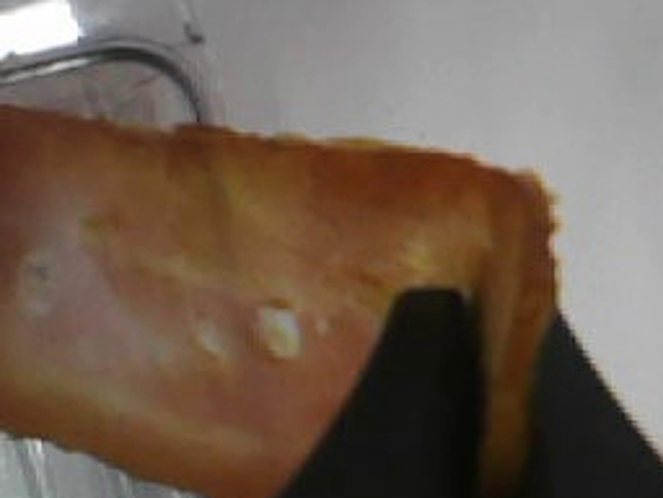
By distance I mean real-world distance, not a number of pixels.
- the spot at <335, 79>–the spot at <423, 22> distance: 16 millimetres.
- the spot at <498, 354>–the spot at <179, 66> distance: 93 millimetres.
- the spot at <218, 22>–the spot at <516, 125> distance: 49 millimetres.
